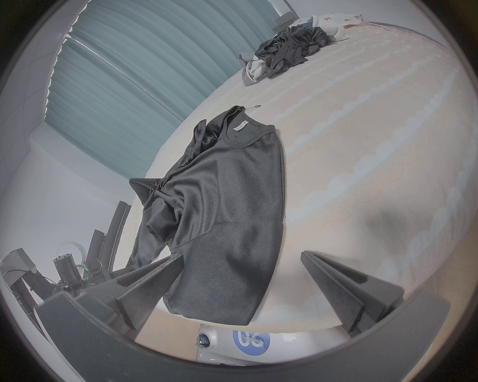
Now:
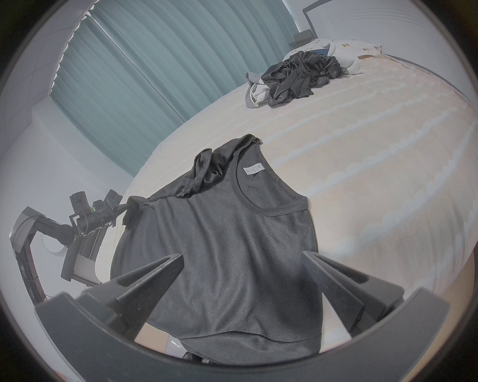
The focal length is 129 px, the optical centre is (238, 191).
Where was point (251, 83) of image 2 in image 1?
[245, 63]
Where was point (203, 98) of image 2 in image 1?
[197, 95]
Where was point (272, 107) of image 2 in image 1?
[271, 78]
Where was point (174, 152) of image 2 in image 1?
[179, 144]
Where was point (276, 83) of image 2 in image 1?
[270, 56]
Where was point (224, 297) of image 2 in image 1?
[267, 246]
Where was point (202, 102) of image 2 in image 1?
[197, 99]
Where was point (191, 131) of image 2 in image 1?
[192, 123]
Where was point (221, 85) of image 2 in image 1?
[213, 79]
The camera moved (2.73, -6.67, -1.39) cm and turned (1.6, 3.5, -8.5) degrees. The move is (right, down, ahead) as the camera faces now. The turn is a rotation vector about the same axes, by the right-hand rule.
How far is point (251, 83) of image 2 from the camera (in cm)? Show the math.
In image 1: (245, 63)
Lens distortion: too large to triangulate
Depth ≈ 37.8 cm
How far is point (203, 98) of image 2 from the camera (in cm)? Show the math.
In image 1: (197, 95)
Lens distortion: too large to triangulate
Depth ≈ 128.7 cm
